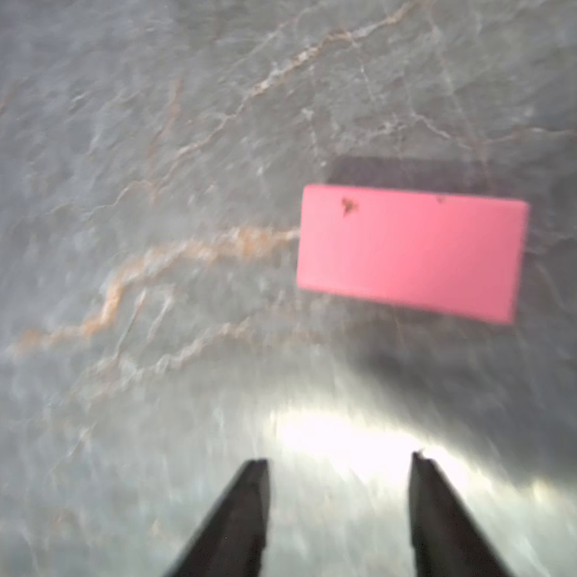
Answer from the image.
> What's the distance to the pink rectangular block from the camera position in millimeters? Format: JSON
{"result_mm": 98}
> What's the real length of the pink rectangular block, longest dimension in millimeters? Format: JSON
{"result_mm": 60}
